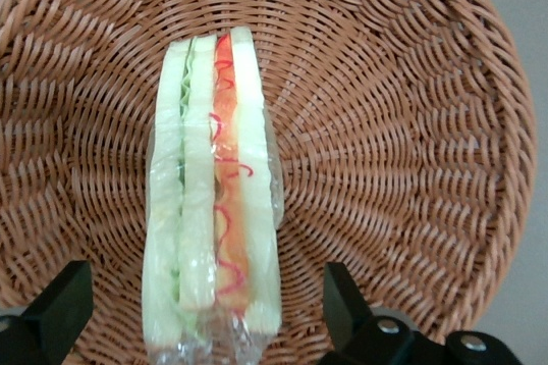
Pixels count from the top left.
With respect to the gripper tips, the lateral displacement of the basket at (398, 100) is 4.2 inches to the right.
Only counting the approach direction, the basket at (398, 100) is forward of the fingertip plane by 3.3 inches.
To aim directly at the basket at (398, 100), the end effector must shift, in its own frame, up.
